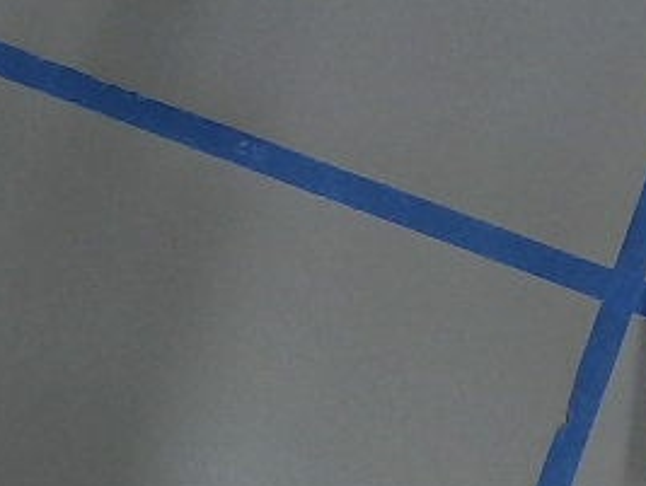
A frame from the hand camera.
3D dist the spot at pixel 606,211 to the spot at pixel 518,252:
3.0 cm
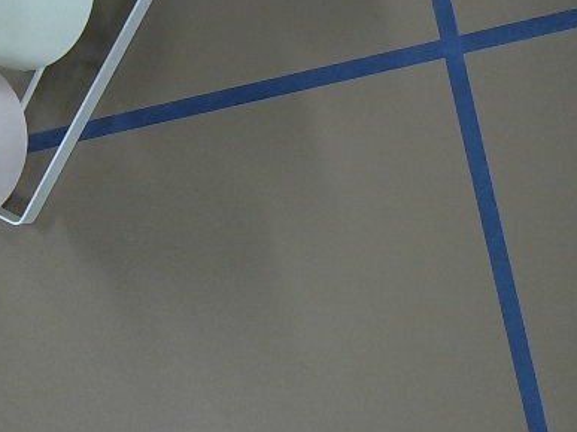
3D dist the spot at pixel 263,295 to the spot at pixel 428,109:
14.0 cm
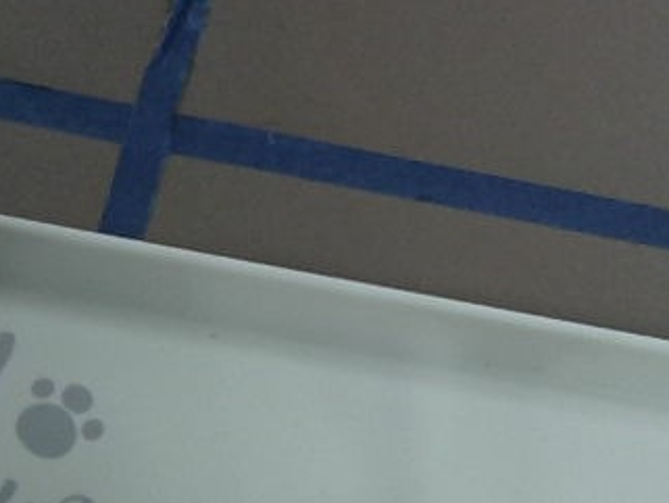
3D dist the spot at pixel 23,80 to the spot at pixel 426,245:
9.6 cm
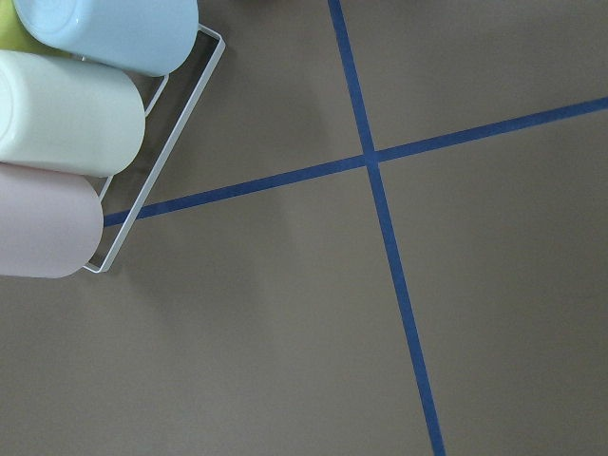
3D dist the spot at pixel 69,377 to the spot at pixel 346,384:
25.3 cm
